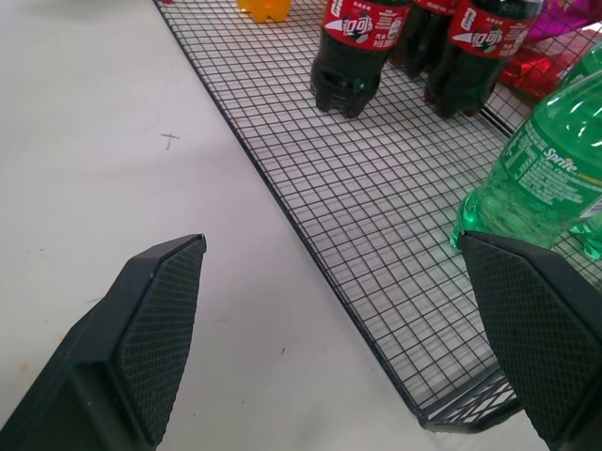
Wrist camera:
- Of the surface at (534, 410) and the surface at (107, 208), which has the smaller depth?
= surface at (534, 410)
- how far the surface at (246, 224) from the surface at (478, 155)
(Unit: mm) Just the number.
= 234
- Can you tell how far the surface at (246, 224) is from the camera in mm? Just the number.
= 241
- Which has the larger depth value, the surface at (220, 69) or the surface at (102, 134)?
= surface at (220, 69)
